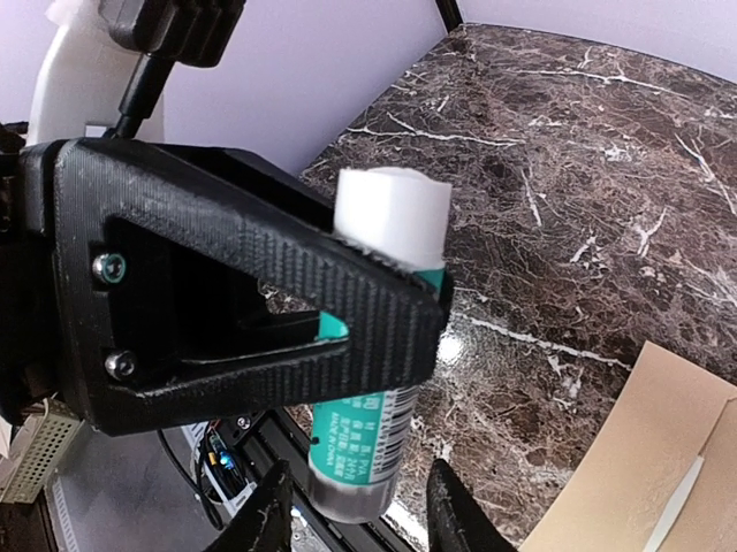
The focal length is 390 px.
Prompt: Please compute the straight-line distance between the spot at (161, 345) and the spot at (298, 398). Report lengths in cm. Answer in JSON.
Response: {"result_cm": 3.5}

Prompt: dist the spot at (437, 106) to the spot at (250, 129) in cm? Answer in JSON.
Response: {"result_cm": 28.1}

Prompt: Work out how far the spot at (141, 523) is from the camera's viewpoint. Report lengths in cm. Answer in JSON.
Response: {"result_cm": 39.6}

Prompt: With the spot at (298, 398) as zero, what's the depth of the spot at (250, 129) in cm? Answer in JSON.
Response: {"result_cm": 47.7}

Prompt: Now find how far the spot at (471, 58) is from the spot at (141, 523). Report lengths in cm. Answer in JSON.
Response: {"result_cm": 86.6}

